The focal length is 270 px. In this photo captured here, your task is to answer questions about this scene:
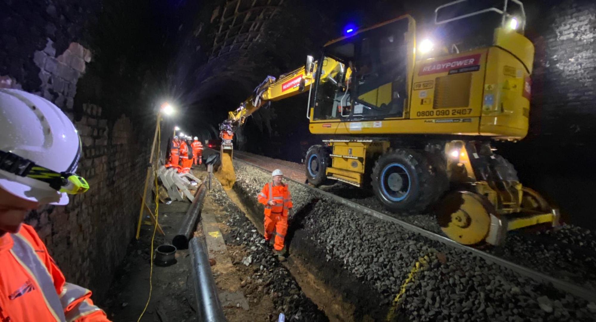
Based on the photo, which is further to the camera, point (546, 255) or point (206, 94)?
point (206, 94)

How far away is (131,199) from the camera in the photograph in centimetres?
493

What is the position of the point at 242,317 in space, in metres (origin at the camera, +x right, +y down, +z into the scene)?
(-0.74, 2.10, 3.67)

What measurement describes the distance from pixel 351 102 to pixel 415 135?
1599 mm

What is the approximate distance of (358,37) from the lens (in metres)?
5.96

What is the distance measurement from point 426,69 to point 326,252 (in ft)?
11.9

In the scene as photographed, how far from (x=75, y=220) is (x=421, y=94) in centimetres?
510

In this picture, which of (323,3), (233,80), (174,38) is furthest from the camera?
(233,80)

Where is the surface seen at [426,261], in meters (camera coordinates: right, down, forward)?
(1.77, 1.37, 3.76)

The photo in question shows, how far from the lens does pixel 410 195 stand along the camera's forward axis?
4926 millimetres

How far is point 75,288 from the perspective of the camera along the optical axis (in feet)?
4.36

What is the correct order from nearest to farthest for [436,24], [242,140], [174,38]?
[436,24] < [174,38] < [242,140]

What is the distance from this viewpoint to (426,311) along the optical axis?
3.12 meters

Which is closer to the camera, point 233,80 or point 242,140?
point 233,80

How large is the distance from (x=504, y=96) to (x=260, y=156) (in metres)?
16.8

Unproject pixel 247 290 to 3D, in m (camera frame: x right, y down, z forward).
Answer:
(-0.81, 2.07, 4.36)

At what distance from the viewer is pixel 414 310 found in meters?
3.16

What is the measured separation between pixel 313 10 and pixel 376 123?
7815mm

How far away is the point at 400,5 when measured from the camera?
937 centimetres

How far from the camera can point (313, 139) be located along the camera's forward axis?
51.1ft

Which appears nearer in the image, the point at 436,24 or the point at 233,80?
the point at 436,24

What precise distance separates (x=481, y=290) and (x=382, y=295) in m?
1.13

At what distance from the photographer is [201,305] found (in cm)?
236
